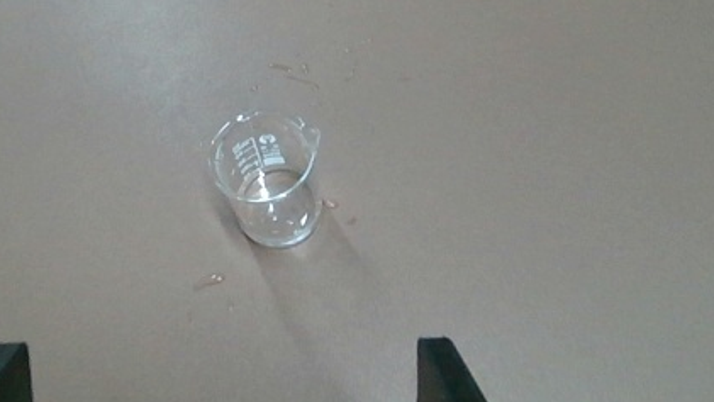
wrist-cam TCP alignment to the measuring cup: 0.9 centimetres right, then 1.5 centimetres up
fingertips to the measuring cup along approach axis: 19.7 centimetres
